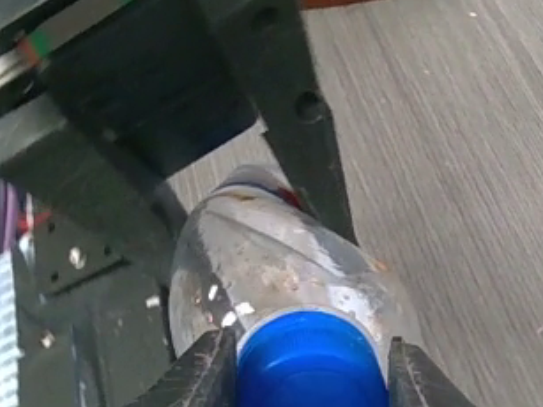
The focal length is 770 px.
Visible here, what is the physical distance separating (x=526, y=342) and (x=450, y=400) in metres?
0.250

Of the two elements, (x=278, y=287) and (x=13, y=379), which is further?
(x=13, y=379)

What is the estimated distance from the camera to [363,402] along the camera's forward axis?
134 millimetres

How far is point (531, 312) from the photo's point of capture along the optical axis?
0.340m

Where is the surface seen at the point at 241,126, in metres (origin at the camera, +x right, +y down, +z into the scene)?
(-0.009, -0.025, 0.253)

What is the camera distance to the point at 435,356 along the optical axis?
0.351 metres

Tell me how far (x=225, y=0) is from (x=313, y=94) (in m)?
0.040

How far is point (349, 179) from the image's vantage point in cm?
42.9

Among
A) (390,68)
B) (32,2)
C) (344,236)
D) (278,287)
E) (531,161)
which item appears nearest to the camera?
(32,2)

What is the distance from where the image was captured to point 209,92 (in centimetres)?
22.4

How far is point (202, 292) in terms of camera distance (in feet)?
0.617

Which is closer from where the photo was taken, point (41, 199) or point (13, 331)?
point (41, 199)

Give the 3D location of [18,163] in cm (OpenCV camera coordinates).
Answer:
(-5.7, -0.9, 17.9)

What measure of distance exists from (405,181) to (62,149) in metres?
0.259

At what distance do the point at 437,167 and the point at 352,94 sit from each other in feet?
0.267

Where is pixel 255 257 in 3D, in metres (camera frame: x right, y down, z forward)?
(-0.004, 0.013, 0.184)

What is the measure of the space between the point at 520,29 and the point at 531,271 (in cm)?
15.3

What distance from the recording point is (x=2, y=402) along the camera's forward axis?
0.457 m

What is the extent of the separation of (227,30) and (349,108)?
286mm

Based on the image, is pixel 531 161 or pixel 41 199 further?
pixel 531 161

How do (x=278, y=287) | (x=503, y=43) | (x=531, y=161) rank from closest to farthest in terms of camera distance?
1. (x=278, y=287)
2. (x=531, y=161)
3. (x=503, y=43)

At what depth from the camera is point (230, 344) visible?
13.7 cm

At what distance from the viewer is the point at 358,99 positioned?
457 millimetres
